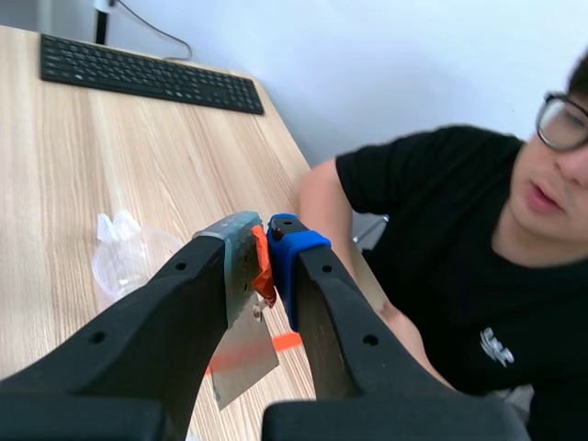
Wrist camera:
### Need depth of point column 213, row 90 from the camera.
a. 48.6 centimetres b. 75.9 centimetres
b

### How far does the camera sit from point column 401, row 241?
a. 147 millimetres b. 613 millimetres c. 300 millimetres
b

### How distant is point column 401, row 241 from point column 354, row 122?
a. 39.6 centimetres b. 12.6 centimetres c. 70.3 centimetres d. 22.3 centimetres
a

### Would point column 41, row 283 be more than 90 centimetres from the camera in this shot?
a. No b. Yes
a

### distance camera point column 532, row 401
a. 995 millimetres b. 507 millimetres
b

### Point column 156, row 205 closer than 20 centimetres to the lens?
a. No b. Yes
a

